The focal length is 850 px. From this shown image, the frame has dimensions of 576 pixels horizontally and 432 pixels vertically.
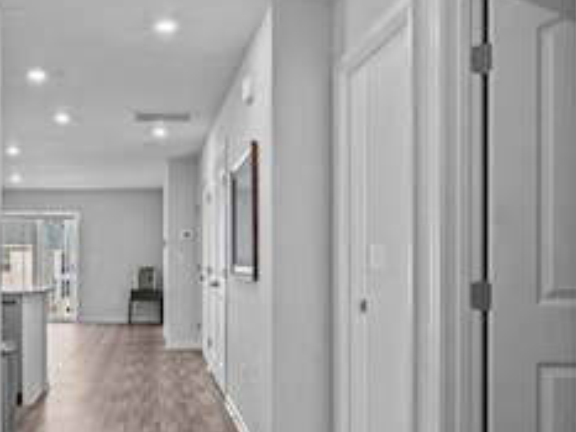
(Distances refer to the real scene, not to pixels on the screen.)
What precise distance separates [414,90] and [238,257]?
3.30 meters

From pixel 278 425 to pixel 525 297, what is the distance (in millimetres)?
1906

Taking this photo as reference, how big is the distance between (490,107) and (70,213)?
12947 millimetres

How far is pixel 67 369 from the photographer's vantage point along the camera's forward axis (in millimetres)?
8704

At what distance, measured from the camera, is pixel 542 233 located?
2803 mm

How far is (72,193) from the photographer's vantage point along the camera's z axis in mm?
15071

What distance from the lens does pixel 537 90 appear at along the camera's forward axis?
2815 millimetres

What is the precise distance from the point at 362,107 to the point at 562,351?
5.73 ft

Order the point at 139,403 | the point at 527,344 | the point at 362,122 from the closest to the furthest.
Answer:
the point at 527,344 < the point at 362,122 < the point at 139,403

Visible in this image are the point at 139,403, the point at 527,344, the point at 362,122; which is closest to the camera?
the point at 527,344

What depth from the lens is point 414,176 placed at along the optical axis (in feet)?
10.00

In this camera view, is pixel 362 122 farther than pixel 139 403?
No

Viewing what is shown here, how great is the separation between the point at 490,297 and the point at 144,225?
1275cm

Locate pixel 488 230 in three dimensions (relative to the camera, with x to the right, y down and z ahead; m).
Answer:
(0.61, 0.05, 2.79)

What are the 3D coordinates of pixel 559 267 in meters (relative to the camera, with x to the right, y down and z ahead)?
(0.83, 0.17, 2.80)

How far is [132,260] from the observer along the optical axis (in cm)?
1505

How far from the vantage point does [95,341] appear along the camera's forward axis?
11.5 meters

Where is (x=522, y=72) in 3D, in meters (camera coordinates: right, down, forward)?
(0.71, -0.44, 2.81)

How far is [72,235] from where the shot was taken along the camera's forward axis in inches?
589

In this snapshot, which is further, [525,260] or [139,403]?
[139,403]

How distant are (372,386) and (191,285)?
24.5 ft

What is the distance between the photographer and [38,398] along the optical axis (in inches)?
265

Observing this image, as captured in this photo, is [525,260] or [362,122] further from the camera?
[362,122]
